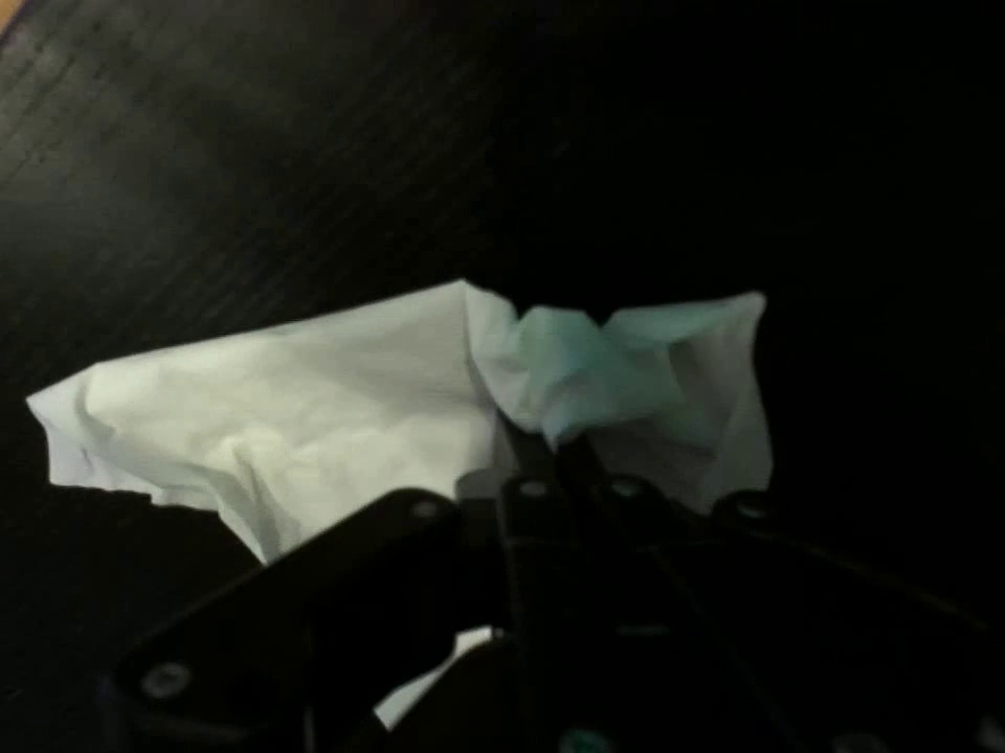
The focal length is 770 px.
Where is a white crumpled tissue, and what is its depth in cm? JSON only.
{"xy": [334, 397], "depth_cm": 17.6}
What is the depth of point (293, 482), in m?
0.183
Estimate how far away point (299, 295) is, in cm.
17.7
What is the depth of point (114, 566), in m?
0.208
